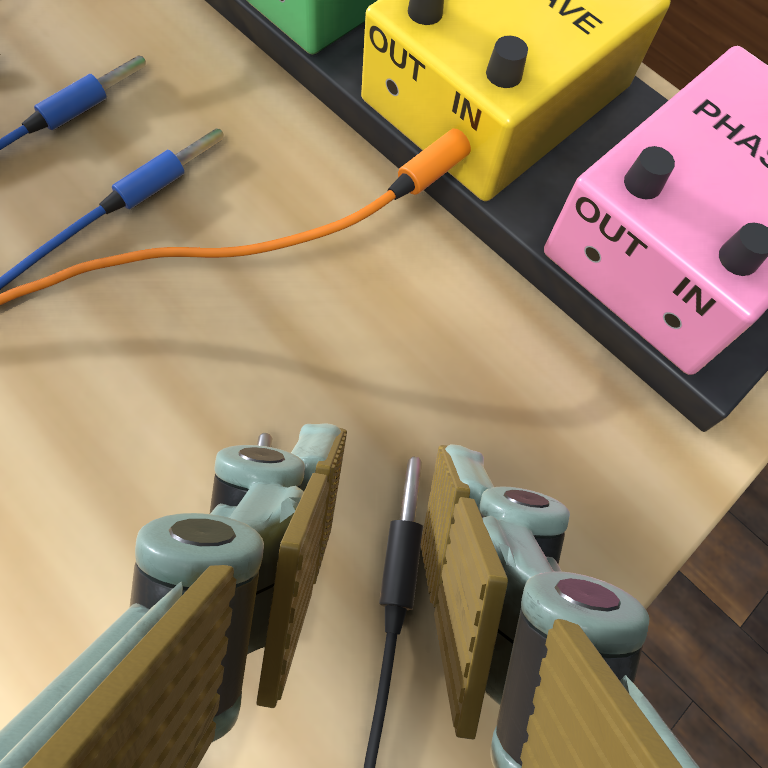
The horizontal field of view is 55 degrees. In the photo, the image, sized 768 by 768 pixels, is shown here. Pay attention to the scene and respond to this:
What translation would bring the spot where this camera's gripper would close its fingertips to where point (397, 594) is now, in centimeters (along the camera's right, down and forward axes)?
(0.5, 4.8, 9.3)

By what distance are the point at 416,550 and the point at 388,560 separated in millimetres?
12

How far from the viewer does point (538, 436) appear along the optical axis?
1.099 ft

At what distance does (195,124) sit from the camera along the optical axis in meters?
0.391

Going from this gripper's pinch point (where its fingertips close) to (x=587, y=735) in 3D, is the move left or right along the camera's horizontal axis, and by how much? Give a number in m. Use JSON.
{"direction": "right", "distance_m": 0.028}

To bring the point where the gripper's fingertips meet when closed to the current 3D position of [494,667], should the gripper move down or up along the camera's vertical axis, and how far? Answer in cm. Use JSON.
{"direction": "down", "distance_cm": 2.0}

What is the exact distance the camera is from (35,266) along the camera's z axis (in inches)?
13.83

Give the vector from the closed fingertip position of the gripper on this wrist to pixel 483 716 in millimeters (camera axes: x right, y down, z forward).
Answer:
(39, 96, 90)

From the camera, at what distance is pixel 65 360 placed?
13.13 inches

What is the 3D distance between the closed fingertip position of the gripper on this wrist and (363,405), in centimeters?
14.1

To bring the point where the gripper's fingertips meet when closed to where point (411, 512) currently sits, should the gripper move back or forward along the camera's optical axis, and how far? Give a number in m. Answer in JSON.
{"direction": "forward", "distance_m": 0.110}

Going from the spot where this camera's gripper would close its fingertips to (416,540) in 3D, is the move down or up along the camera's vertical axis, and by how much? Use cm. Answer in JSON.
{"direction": "down", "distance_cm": 2.9}

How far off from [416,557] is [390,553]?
0.035ft

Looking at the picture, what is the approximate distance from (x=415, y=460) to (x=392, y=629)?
0.070 m

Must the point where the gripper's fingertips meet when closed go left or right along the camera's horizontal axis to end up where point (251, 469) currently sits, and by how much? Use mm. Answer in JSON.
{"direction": "left", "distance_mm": 29}

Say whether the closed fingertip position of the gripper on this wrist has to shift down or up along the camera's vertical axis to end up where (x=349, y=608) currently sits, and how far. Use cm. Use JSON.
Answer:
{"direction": "down", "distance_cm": 5.7}

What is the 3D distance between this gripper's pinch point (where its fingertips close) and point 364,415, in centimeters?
13.8

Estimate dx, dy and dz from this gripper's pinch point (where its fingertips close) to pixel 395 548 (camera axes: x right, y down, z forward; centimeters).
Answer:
(0.5, 3.2, 10.1)

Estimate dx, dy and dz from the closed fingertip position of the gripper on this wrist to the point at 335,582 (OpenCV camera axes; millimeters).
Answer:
(-20, 47, 106)

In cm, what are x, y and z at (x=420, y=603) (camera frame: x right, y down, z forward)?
(1.5, 9.1, 30.2)
